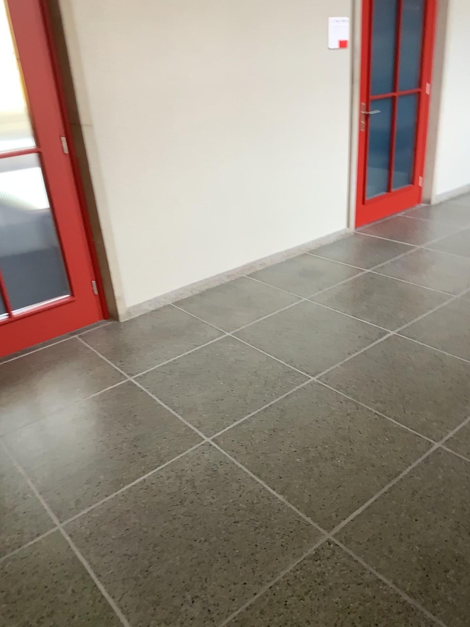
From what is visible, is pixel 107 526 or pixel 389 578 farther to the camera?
pixel 107 526

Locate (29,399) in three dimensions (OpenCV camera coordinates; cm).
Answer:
(-105, 44, 264)

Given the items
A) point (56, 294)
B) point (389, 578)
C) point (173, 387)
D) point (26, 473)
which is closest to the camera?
point (389, 578)

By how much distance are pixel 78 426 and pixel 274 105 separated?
260cm

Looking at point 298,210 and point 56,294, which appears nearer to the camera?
point 56,294

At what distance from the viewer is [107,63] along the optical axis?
2.88 metres

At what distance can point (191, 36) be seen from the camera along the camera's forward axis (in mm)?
3152

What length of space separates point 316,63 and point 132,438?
3.06 metres

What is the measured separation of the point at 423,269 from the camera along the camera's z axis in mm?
3850

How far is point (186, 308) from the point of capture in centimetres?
350

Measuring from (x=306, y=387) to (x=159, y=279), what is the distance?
1419mm

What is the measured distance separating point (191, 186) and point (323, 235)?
4.76 feet

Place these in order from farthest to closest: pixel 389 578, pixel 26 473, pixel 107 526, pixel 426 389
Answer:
pixel 426 389
pixel 26 473
pixel 107 526
pixel 389 578

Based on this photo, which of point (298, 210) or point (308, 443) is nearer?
point (308, 443)

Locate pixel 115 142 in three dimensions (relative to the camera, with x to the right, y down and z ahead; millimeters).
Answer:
(-706, -990, 3039)

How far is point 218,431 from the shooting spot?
2.33 metres

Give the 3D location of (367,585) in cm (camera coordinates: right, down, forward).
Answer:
(40, 84, 160)

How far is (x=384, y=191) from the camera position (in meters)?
4.89

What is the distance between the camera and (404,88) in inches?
188

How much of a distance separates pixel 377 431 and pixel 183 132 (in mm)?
2190

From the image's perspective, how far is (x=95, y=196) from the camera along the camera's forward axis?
3070mm

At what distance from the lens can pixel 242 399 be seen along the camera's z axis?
2527 millimetres

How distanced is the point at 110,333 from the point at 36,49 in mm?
1601
